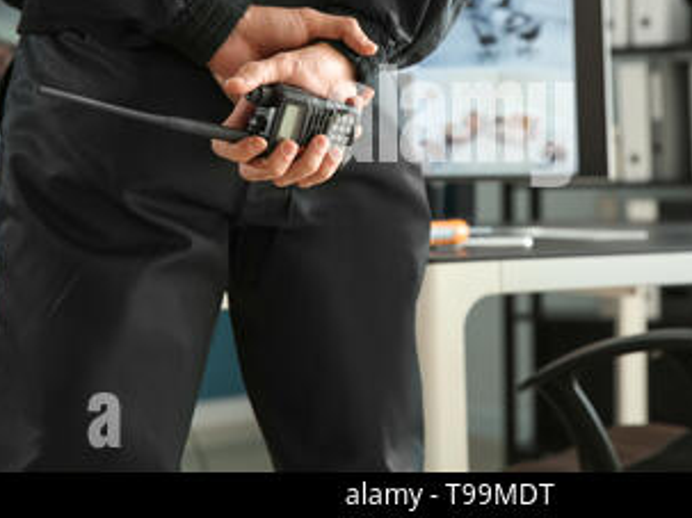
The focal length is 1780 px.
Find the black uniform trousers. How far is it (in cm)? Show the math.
Pixel: (170, 274)
Edge pixels: (1, 179), (421, 411)
Size in the image = √((421 − 1)² + (411 − 179)²) = 480 px
Actual size ≈ 48.0 cm
Depth = focal length × actual size / size in the image = 1780 × 48.0 / 480 = 178.0 cm
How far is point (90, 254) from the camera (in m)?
1.751
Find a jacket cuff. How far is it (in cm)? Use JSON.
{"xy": [206, 17], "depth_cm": 176.2}
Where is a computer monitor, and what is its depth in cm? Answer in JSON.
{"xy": [515, 81], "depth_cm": 293.8}
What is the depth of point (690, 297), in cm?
427.4
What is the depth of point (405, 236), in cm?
185.2
